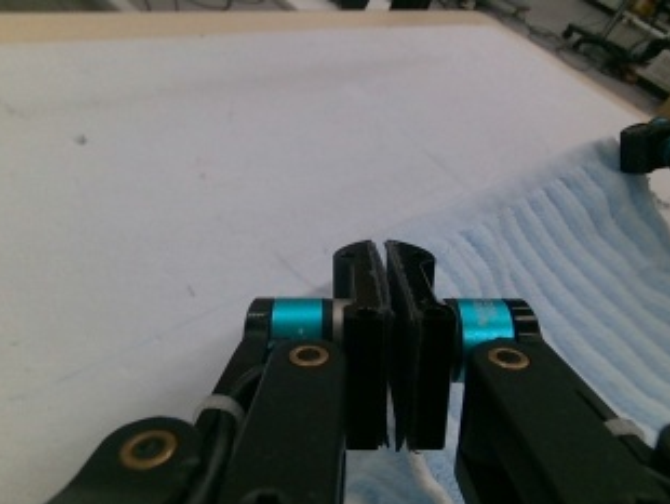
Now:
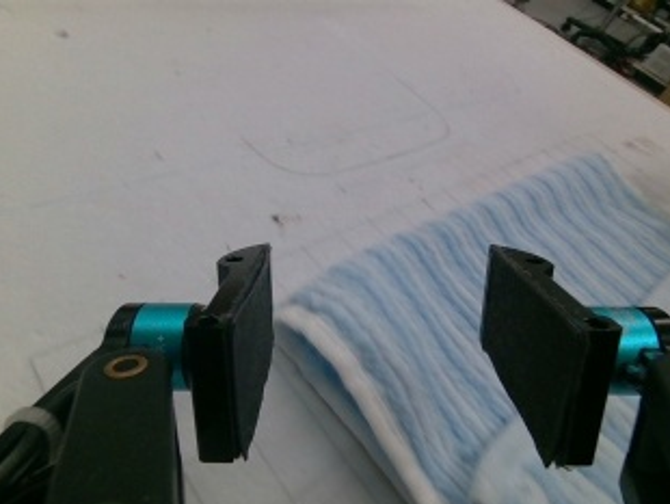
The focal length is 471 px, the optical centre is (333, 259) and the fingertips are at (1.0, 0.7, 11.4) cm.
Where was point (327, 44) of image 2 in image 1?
[348, 113]
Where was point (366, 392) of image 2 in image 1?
out of view
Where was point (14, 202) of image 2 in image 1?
[40, 377]
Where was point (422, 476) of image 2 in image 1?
out of view
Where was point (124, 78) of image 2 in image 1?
[147, 190]
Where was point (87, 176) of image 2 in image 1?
[117, 329]
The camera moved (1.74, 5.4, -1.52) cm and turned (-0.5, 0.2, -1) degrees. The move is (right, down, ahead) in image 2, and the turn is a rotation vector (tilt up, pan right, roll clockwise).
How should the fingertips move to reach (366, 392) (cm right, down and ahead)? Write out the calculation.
Match in image 1: out of view, so can't triangulate
Estimated depth ≈ 14.0 cm
Right of the camera = (x - centre x) · depth / focal length = (366 - 333) · 14.0 / 471 = 1.0 cm
Down from the camera = (y - centre y) · depth / focal length = (392 - 259) · 14.0 / 471 = 4.0 cm
Offset = (right, down, depth) - fingertips = (1.0, 4.0, 14.0) - (1.0, 0.7, 11.4) = (0.0, 3.3, 2.6) cm
Between the fingers? no
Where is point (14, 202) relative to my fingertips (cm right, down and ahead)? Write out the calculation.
Match in image 1: (40, 377)
Lens distortion: small
With the camera's turn undone = (40, 377) rotated by (0.5, -0.2, 1) degrees = (36, 368)
Parallax in y = 368 - 202 = 166 px
Pixels from centre = 368 - 259 = 109 px
Depth = (focal length · move down - pixels from centre · move ahead) / parallax = (471 · 5.4 - 109 · (-1.52)) / 166 = (2543.4 - (-165.68)) / 166 = 2709.08 / 166 = 16.3 cm
Right of the camera ≈ -11.2 cm
Down from the camera ≈ -2.0 cm
Offset = (right, down, depth) - fingertips = (-11.2, -2.0, 16.3) - (1.0, 0.7, 11.4) = (-12.2, -2.7, 4.9) cm
Between the fingers? no
